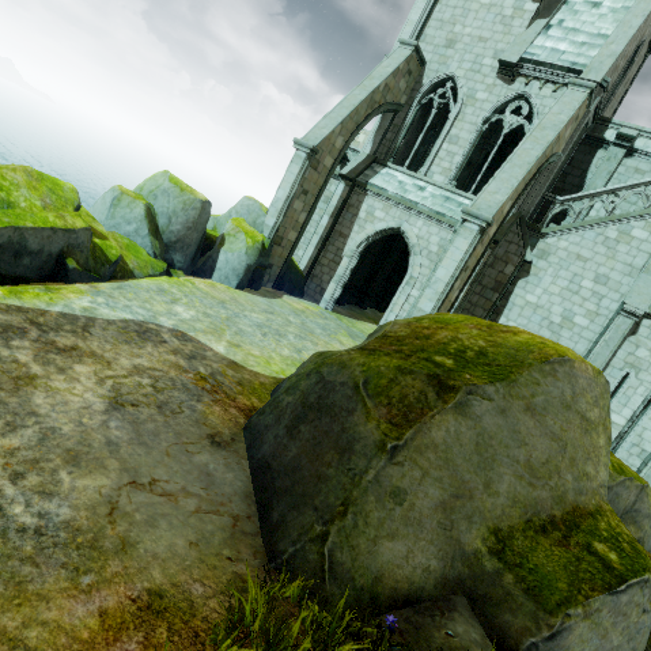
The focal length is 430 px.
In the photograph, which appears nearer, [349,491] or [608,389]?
[349,491]

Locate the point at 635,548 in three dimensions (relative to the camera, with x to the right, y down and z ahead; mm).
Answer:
(4024, 2913, 6103)

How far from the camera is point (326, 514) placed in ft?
15.4

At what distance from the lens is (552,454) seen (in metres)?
6.25

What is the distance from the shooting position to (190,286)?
12.8 meters

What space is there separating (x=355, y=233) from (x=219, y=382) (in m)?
13.6

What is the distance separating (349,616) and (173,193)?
12433 mm

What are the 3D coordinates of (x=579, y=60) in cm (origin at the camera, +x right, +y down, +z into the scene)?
(940, -990, 1682)

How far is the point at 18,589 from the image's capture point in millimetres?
3013

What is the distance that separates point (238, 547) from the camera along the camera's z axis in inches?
179

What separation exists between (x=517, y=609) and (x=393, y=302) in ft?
49.0

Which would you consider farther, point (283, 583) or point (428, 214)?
point (428, 214)

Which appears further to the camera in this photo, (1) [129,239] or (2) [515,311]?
(2) [515,311]

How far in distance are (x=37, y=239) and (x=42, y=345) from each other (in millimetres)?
3320

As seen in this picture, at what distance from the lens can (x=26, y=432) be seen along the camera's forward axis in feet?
14.5

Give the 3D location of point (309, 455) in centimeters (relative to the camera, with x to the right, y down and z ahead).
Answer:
(-22, 163, 547)

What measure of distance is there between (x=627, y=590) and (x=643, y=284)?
13695mm

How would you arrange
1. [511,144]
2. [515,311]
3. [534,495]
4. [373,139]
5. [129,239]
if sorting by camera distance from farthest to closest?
1. [511,144]
2. [373,139]
3. [515,311]
4. [129,239]
5. [534,495]

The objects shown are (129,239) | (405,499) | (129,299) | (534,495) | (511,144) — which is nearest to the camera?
(405,499)

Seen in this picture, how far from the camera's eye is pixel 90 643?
2939 mm

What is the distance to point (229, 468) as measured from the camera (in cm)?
569

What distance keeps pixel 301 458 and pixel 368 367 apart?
5.15 ft

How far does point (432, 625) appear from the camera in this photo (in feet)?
14.8
